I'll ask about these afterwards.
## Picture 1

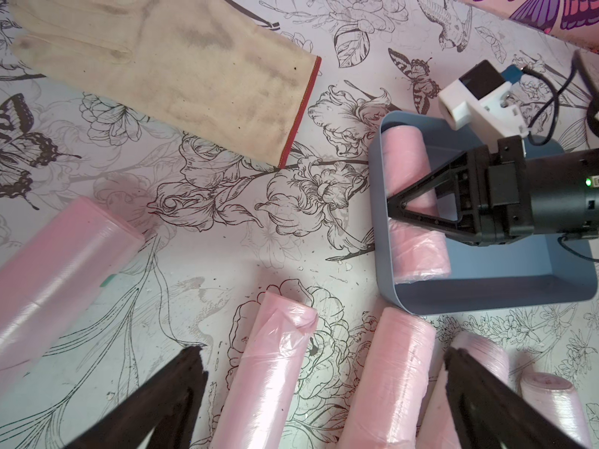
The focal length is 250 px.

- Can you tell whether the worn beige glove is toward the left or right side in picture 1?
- Left.
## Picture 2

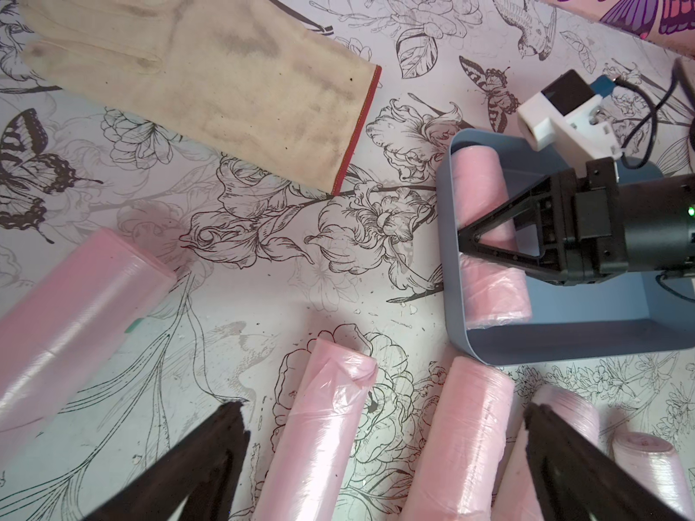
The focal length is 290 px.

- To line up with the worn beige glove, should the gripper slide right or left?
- Left.
